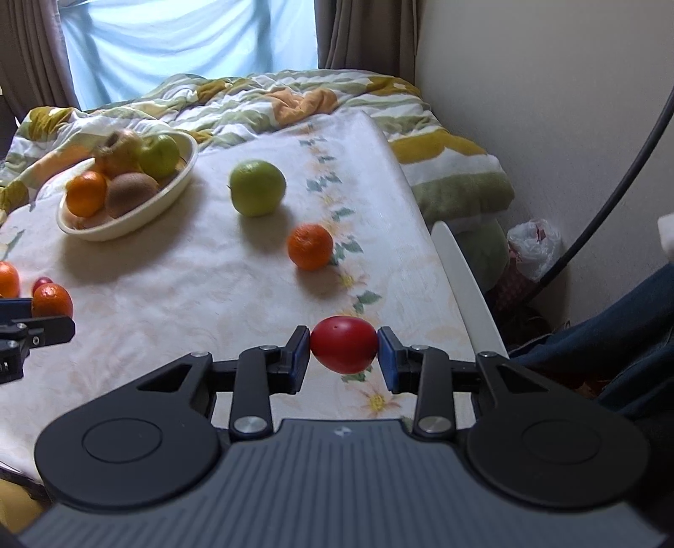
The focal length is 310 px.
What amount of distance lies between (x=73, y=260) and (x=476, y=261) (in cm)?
67.4

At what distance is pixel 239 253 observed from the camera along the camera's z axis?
26.4 cm

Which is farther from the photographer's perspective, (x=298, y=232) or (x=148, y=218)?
(x=148, y=218)

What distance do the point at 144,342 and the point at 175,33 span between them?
1564mm

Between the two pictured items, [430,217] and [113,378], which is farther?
[430,217]

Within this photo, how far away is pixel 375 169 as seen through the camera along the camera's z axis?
0.332 m

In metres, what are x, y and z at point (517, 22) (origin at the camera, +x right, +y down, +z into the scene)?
(0.454, -0.604, 0.534)

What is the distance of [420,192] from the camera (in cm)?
52.2

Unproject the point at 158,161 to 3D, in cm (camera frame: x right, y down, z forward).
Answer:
(-20.9, -11.1, 30.4)

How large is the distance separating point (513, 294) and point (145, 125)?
1148 mm

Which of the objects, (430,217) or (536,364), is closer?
(536,364)

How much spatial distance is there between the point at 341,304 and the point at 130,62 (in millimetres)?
1696

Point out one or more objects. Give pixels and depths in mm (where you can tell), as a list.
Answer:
- red tomato (344, 345): 123 mm
- black cable (617, 196)

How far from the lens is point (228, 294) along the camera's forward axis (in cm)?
23.5

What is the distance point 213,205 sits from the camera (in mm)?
306

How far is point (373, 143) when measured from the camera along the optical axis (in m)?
0.364

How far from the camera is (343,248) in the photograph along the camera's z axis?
10.54 inches

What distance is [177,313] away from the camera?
0.222 m
